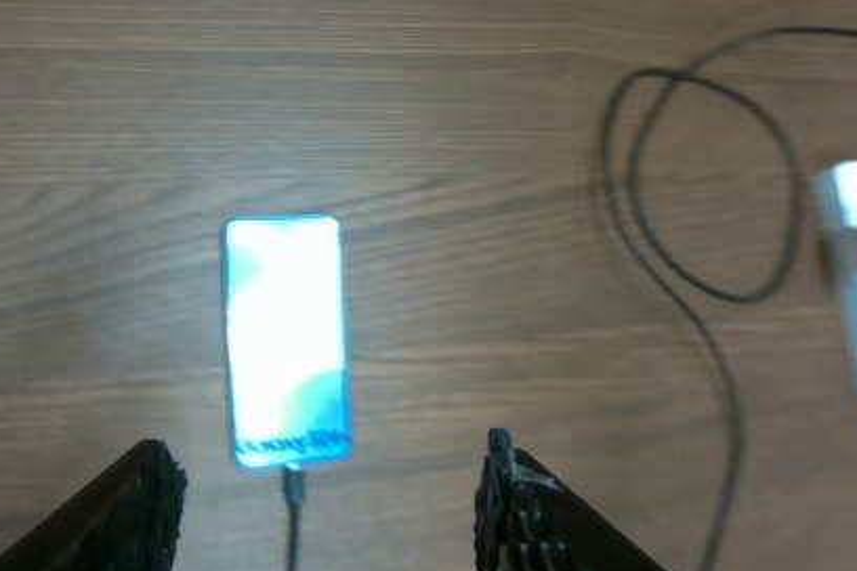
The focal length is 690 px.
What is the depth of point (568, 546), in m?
0.066
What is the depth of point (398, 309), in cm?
47.4
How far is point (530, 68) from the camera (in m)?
0.535
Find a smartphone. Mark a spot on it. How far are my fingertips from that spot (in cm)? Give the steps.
Where the fingertips would meet: pixel (330, 478), depth ~ 9.5 cm
Smartphone: pixel (282, 248), depth ~ 45.0 cm
Forward = object depth - fingertip depth = 45.0 - 9.5 = 35.5 cm
Right of the fingertips ~ -3.5 cm
Down from the fingertips ~ -2.6 cm
Total distance = sqrt(forward**2 + right**2 + down**2) = sqrt(35.5**2 + (-3.5)**2 + (-2.6)**2) = 35.8 cm
